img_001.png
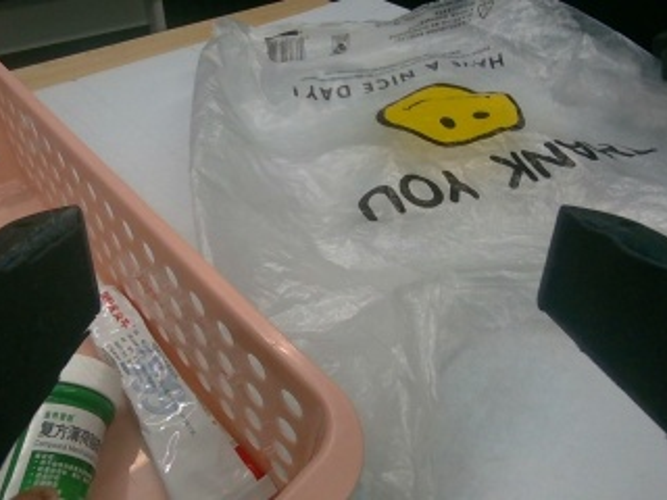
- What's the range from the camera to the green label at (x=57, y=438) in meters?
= 0.14
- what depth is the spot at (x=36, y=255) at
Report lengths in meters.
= 0.06
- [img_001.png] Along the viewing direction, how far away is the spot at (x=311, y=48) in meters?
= 0.41
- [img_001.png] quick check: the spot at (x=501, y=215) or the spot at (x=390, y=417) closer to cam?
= spot at (x=390, y=417)
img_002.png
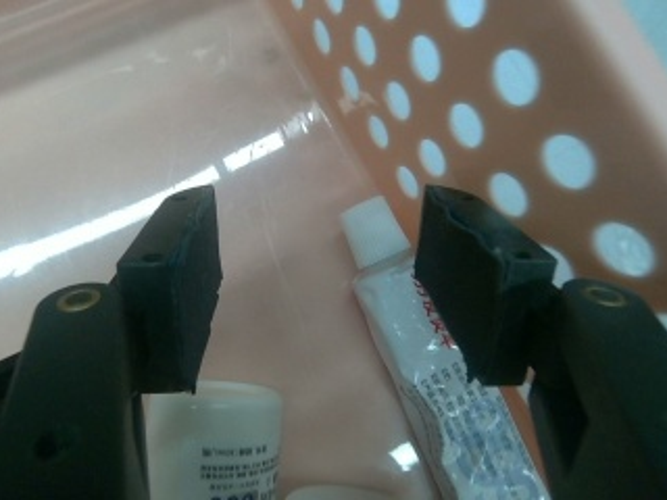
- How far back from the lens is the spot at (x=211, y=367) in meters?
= 0.12
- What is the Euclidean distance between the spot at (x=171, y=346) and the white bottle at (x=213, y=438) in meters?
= 0.03
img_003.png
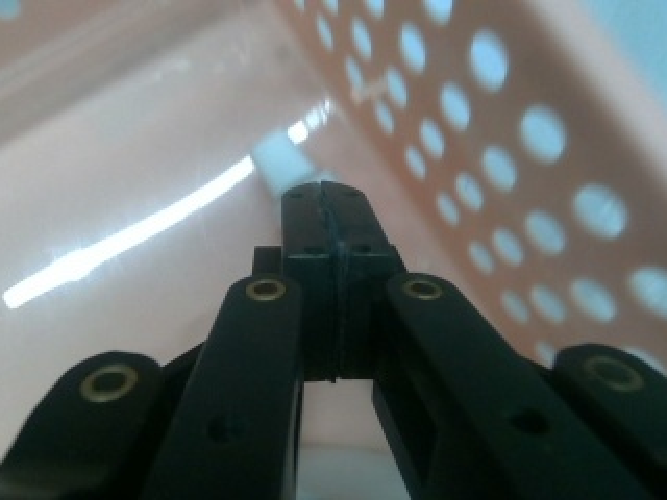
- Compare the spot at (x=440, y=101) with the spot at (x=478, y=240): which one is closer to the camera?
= spot at (x=440, y=101)
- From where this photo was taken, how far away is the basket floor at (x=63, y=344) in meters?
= 0.13
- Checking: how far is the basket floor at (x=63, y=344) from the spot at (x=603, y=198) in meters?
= 0.14
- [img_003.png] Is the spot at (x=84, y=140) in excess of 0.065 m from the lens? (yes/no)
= yes
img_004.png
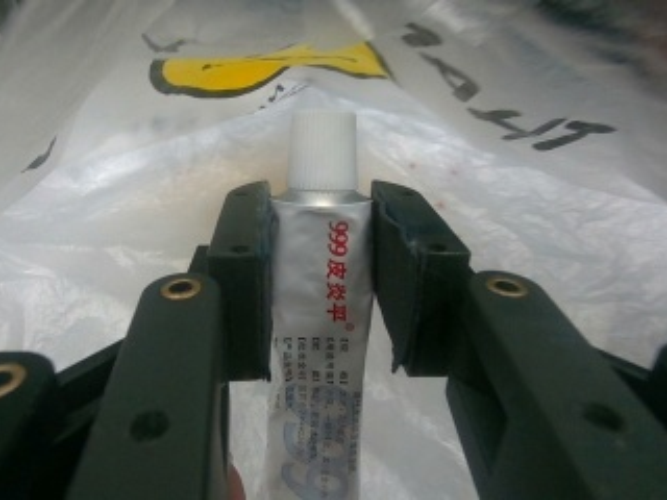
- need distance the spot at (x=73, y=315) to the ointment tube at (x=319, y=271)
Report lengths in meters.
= 0.13
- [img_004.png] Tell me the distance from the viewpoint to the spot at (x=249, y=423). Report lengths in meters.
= 0.16
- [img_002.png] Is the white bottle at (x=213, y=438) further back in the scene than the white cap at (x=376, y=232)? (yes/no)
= no
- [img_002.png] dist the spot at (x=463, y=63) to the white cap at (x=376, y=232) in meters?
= 0.06
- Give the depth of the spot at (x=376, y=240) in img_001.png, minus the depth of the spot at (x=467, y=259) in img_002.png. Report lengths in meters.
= 0.19
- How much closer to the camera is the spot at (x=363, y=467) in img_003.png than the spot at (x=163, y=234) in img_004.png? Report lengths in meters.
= 0.08
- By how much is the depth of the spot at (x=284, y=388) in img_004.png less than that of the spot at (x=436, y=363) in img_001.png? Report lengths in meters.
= 0.11
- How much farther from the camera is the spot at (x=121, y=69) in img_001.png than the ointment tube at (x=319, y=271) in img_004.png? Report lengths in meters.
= 0.30
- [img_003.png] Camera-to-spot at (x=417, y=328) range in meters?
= 0.07
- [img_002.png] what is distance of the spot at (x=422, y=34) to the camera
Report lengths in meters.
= 0.09
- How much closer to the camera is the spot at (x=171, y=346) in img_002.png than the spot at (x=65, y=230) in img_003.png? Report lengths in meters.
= 0.07
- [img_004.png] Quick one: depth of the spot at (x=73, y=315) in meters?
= 0.18
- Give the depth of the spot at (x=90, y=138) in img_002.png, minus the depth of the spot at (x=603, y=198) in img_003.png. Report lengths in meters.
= 0.05
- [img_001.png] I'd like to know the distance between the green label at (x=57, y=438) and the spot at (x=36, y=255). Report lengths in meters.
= 0.11
